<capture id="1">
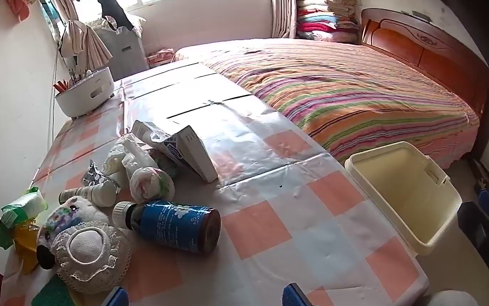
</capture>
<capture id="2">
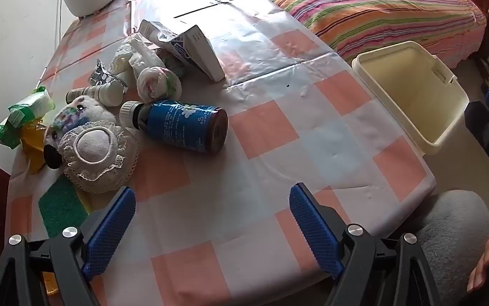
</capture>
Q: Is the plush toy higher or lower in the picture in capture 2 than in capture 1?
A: Higher
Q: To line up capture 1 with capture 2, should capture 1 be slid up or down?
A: Up
